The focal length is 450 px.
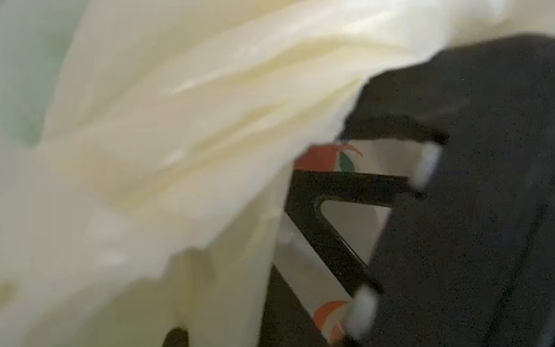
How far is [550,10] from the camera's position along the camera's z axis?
78 millimetres

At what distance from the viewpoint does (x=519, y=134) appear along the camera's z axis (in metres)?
0.067

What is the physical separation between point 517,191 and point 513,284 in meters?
0.011

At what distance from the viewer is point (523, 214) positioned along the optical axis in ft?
0.217

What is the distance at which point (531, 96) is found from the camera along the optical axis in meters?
0.068

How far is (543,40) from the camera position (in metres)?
0.068

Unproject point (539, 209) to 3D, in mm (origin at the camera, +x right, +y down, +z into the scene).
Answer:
(33, 4, 66)

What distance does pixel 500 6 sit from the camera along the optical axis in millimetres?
76

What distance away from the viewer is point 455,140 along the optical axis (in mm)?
70

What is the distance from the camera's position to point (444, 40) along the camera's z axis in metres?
0.073

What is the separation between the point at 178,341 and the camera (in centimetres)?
8.7

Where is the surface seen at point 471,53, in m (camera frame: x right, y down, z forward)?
(0.027, -0.017, 0.070)

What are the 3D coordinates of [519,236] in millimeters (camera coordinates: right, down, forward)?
(30, 7, 66)
